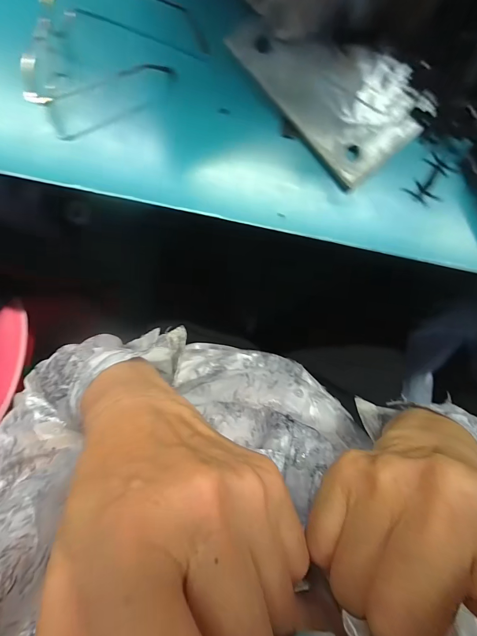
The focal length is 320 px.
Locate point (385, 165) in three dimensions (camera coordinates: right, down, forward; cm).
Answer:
(15.5, -16.2, 34.0)

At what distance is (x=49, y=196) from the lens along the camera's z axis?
0.771 m

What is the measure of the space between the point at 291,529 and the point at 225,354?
33.6 cm

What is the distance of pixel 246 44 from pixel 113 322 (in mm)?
736

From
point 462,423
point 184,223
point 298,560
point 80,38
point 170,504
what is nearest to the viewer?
point 170,504

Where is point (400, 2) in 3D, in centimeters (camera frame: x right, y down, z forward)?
(15.4, -30.0, 30.5)

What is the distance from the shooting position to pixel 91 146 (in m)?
0.337

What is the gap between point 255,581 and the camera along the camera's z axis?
90 mm

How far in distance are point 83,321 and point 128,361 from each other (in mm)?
718

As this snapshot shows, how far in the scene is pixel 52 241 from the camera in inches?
31.47

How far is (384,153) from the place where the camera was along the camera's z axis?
33.9 cm

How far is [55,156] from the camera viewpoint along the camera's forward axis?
327 millimetres

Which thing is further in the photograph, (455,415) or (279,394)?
(279,394)

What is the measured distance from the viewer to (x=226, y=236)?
0.890 m

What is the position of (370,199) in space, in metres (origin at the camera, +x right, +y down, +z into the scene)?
(0.142, -0.127, 0.345)

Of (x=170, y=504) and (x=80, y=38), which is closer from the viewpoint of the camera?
(x=170, y=504)

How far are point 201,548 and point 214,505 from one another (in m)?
0.010

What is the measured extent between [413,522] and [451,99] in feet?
1.380

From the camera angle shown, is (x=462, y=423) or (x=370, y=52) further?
(x=370, y=52)

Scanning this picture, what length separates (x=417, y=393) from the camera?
603 mm

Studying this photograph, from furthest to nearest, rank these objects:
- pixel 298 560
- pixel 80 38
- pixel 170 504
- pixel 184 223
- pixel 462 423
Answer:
pixel 184 223 > pixel 80 38 > pixel 462 423 > pixel 298 560 > pixel 170 504

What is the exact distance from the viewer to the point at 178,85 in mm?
324

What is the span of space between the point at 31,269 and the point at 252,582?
878mm
